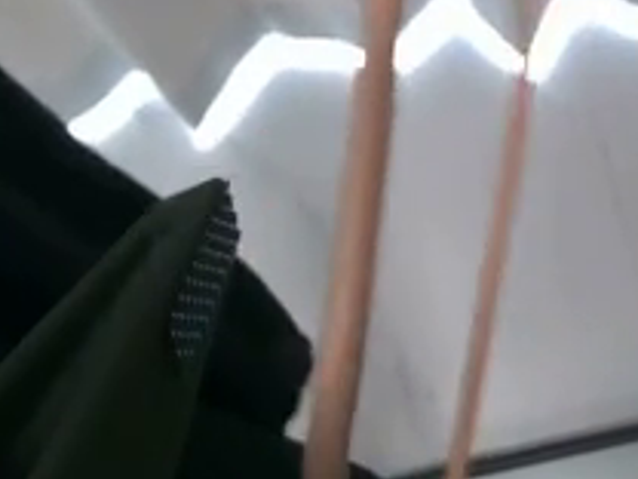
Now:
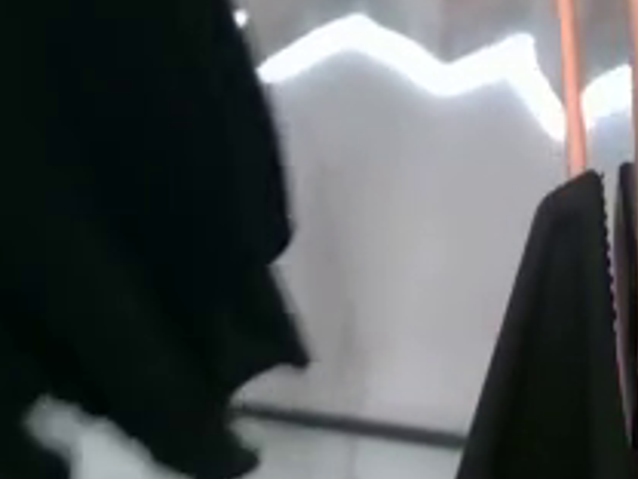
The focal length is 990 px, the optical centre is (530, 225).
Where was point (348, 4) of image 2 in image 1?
[255, 28]
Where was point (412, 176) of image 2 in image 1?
[401, 182]
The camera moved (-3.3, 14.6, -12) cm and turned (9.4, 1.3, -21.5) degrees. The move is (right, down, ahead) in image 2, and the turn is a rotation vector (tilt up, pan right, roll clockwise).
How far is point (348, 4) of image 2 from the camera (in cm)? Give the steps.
Same point in image 1: (255, 28)
Lens distortion: small
Without the rotation = (255, 28) rotated by (-9.4, -1.3, 21.5) degrees = (299, 100)
Shift in y = 100 − 4 = 96 px
Pixels from centre = 100 − 225 = -125 px
Depth = (focal length × move down − pixels from centre × move ahead) ÷ shift = (990 × 14.6 − (-125) × (-12)) ÷ 96 = (14454 − 1500) ÷ 96 = 12954 ÷ 96 = 134.9 cm
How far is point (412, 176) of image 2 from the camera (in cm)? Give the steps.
Same point in image 1: (401, 182)
Lens distortion: small
Without the rotation = (401, 182) rotated by (-9.4, -1.3, 21.5) degrees = (373, 292)
Shift in y = 292 − 176 = 116 px
Pixels from centre = 292 − 225 = 67 px
Depth = (focal length × move down − pixels from centre × move ahead) ÷ shift = (990 × 14.6 − 67 × (-12)) ÷ 116 = (14454 − (-804)) ÷ 116 = 15258 ÷ 116 = 131.5 cm
